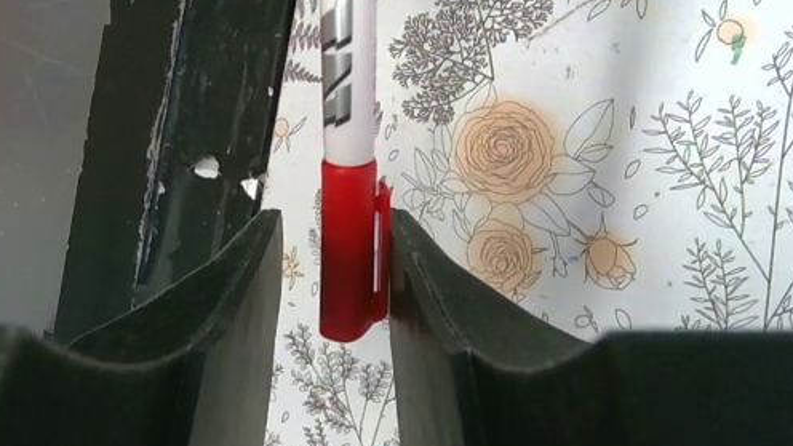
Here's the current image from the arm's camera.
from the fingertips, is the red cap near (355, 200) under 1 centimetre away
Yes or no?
no

